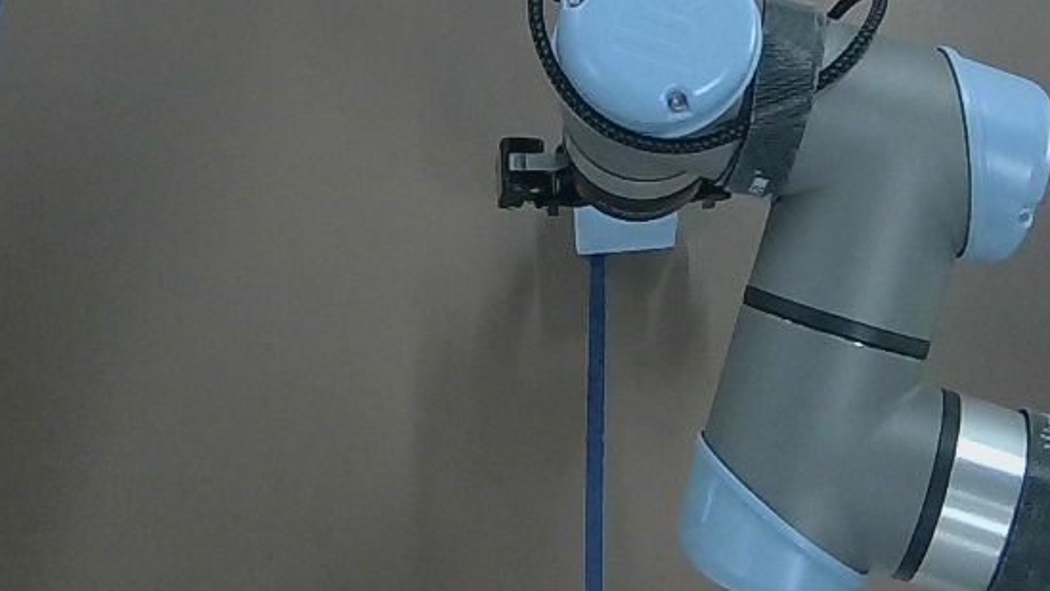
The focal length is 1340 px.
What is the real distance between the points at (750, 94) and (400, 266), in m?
0.403
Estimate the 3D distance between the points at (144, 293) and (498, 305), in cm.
21.7
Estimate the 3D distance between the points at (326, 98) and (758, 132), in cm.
45.1
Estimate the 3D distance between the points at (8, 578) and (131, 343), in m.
0.145
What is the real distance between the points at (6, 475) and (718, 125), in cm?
53.3
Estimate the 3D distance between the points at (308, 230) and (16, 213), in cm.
18.2
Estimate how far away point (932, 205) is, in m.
0.490
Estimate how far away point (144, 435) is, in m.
0.790
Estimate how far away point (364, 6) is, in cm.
89.2
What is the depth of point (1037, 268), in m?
0.828
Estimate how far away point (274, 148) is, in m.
0.855
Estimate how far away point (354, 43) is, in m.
0.886
